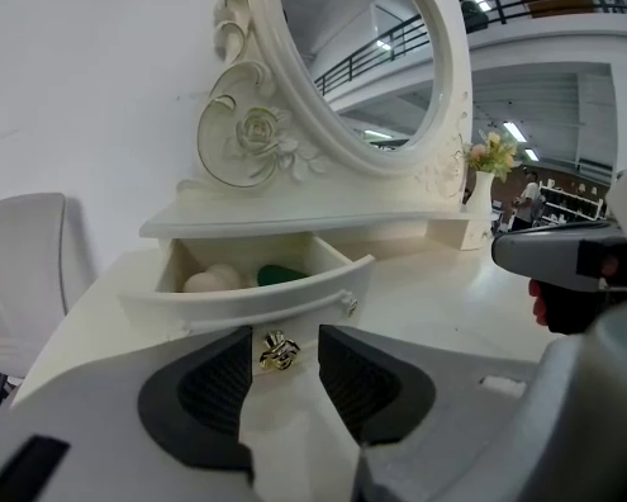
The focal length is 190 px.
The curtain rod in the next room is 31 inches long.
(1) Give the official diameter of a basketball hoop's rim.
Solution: 18 inches (about 46 cm)
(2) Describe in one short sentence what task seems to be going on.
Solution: A gripper seems to be opening or closing a small drawer on a white vanity.
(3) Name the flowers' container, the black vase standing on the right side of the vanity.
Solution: The vase holding the flowers is actually white, not black.
(4) Roughly how much farther back than the drawer at (x=252, y=297) is the surface at (x=390, y=311)?
Solution: 0.120 meters
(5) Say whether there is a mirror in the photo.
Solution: Yes, there is.
(6) Let me know the depth of the surface at (x=317, y=100).
Solution: 0.235 meters
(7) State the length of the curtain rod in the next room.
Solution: The curtain rod in the next room is 31 inches long.
